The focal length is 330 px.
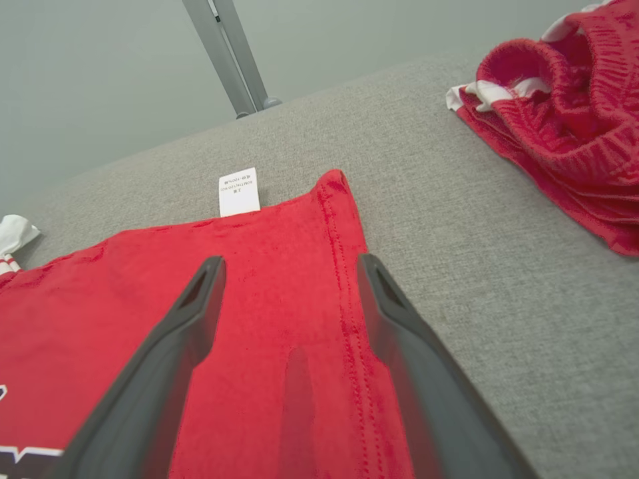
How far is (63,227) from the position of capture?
0.274m

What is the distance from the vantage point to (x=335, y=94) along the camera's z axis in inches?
12.41

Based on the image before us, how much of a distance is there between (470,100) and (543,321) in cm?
14.9

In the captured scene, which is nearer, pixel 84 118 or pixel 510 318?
pixel 510 318

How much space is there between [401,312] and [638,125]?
0.156m

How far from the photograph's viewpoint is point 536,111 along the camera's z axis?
7.58 inches

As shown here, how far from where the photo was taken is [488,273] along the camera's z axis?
0.153 meters

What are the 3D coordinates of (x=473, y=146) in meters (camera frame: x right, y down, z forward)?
(0.091, -0.056, 0.207)

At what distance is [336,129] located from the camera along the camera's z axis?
261mm

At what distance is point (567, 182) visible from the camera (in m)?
0.163

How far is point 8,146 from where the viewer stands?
24.25 inches

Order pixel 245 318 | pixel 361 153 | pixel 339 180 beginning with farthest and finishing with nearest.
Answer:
1. pixel 361 153
2. pixel 339 180
3. pixel 245 318

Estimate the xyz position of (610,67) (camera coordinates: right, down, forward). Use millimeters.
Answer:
(131, -78, 157)

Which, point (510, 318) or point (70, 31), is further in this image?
point (70, 31)

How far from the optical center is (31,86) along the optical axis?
0.542 metres

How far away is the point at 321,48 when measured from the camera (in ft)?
1.934

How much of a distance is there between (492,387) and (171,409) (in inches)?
4.45

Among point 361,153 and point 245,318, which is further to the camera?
point 361,153

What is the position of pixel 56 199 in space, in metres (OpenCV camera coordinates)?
(-0.290, -0.045, 0.325)

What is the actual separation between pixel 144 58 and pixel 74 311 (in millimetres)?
543

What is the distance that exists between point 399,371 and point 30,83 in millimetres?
797

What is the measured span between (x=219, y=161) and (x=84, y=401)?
0.197 m

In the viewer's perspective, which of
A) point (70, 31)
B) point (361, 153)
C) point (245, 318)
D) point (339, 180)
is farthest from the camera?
point (70, 31)
